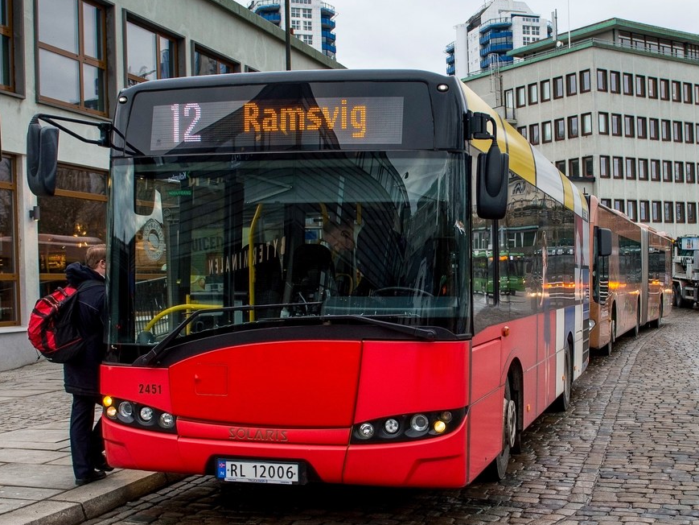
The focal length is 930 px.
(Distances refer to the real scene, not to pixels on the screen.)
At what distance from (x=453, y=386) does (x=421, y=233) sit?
0.92 meters

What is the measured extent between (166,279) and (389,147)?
1585 millimetres

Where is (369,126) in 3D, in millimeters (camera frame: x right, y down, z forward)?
(122, -824, 5610)

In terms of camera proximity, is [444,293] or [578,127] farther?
[578,127]

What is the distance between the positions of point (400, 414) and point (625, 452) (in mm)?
3603

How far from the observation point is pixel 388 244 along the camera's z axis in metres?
5.47

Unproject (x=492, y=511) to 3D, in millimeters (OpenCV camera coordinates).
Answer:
(959, 1669, 6164)

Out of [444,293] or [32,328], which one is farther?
[32,328]

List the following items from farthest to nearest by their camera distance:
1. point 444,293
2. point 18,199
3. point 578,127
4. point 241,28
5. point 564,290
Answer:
point 578,127
point 241,28
point 18,199
point 564,290
point 444,293

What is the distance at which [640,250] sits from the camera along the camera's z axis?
77.6ft

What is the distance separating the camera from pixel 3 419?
9.96 metres

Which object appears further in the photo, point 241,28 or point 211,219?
point 241,28

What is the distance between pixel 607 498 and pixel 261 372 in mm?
2739

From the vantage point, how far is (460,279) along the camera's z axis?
554cm

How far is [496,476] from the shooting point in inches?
270

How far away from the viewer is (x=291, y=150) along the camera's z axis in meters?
5.67

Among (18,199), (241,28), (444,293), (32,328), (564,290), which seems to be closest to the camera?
(444,293)

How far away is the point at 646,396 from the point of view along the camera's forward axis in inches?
464

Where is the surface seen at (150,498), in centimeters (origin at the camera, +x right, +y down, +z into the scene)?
(-146, 173, 693)

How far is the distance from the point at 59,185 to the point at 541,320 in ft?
35.7

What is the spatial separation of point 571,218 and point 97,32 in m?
10.8

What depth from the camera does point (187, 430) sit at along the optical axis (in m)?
5.71

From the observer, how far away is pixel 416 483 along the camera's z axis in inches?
213
